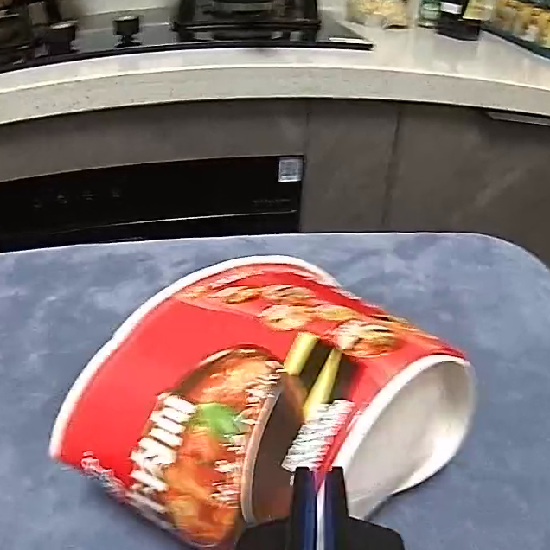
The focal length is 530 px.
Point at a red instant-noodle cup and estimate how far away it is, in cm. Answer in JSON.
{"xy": [252, 372], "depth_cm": 17.1}
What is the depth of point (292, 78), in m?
0.552
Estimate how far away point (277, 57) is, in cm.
56.8
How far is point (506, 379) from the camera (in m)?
0.299
